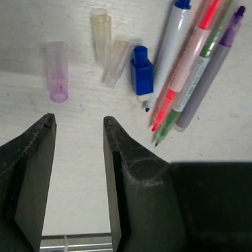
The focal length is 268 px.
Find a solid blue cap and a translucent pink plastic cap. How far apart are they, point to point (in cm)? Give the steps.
Solid blue cap: at (142, 71), depth ≈ 17.0 cm
Translucent pink plastic cap: at (56, 71), depth ≈ 17.3 cm
Gap in the image plane ≈ 5.5 cm
Depth gap = 17.3 - 17.0 = 0.3 cm
Straight-line distance = sqrt(gap in the image plane^2 + depth gap^2) = sqrt(5.5^2 + 0.3^2) = 5.5 cm
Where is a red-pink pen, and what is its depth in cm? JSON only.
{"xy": [200, 34], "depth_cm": 16.7}
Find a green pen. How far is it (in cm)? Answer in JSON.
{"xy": [204, 55], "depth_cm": 17.8}
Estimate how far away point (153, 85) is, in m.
0.180
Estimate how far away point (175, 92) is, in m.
0.196
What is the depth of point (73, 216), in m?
0.296
